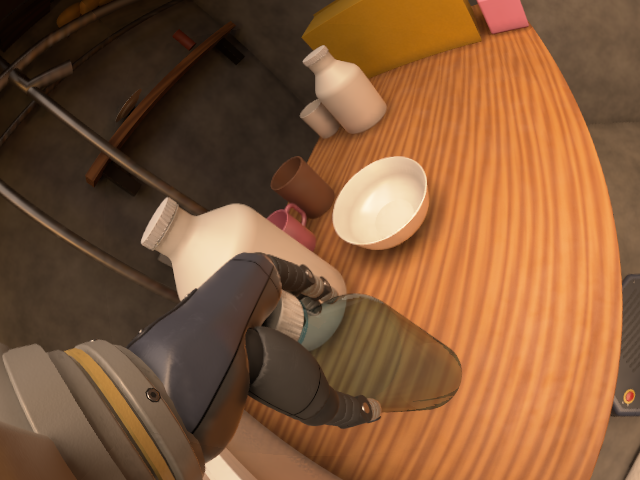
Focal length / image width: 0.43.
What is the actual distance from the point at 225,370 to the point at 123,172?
132.5 centimetres

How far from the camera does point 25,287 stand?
70.2 centimetres

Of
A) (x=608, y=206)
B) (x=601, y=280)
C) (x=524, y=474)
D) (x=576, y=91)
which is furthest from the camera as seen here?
(x=576, y=91)

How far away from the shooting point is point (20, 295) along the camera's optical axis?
678 millimetres

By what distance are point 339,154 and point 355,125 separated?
9.7cm

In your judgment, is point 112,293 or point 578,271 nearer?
point 578,271

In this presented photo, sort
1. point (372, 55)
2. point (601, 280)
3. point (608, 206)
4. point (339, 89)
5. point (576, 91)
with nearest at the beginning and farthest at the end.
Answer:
point (601, 280) < point (608, 206) < point (339, 89) < point (372, 55) < point (576, 91)

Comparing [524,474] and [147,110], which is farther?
[147,110]

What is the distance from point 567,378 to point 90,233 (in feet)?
5.118

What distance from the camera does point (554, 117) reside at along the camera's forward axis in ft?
1.178

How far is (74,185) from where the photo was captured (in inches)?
35.12

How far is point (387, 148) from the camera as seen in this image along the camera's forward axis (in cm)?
64.2

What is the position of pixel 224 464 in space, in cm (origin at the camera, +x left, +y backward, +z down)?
(10.6, -22.2, 25.0)

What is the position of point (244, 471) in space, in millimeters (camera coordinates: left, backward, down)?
(83, -219, 254)

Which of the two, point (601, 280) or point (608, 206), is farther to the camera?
point (608, 206)

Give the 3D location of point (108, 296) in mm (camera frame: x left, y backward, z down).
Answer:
(996, -1012, 266)

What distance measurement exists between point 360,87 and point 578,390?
0.769 meters

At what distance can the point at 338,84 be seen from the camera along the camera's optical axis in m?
0.634

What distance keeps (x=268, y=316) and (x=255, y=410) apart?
490 mm

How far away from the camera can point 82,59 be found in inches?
28.96

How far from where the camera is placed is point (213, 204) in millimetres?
1433

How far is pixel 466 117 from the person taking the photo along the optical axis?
51.6 centimetres

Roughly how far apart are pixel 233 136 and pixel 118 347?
5.424ft
